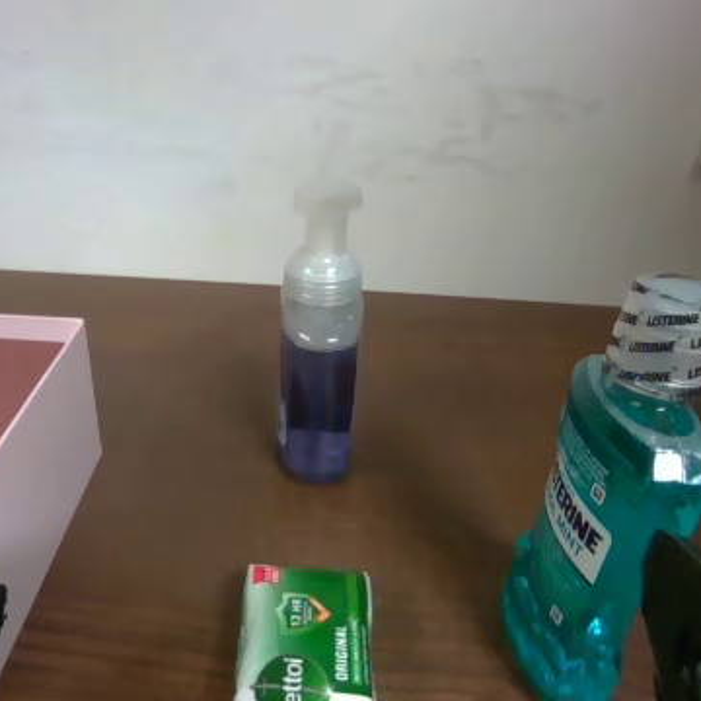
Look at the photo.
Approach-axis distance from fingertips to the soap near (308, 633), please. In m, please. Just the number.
0.107
